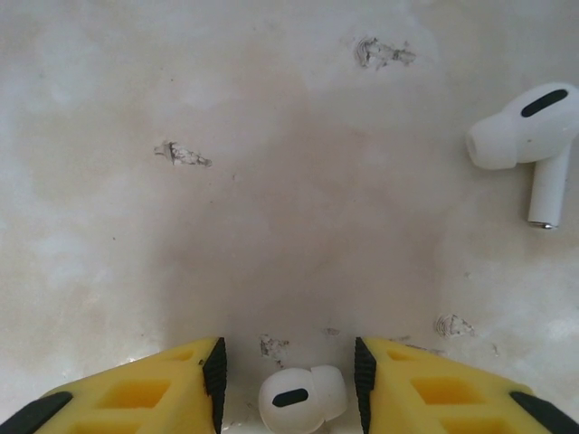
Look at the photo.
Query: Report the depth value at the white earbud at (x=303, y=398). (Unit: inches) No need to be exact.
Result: roughly 3 inches
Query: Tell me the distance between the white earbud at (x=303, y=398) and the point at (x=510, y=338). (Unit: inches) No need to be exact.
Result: roughly 2 inches
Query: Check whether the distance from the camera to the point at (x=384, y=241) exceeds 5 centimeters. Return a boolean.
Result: true
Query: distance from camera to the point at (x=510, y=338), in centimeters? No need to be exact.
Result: roughly 9 centimeters
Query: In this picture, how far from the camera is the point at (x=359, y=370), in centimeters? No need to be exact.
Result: roughly 9 centimeters
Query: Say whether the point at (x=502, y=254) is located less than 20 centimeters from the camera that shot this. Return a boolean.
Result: true
